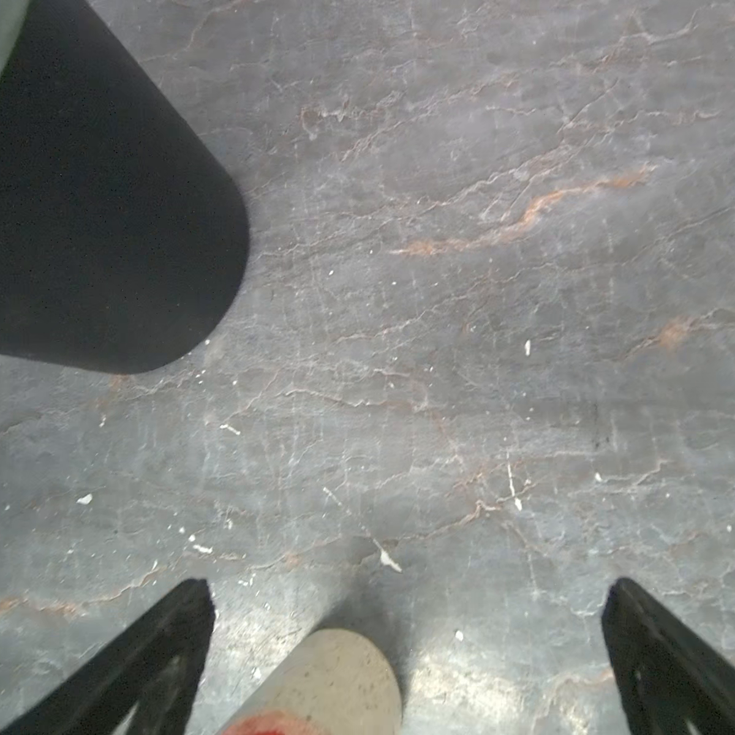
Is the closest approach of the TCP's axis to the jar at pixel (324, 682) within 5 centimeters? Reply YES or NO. NO
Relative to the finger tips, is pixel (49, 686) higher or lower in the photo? lower
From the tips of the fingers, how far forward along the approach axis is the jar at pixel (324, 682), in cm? 4.6 centimeters
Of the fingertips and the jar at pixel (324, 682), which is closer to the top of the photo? the fingertips
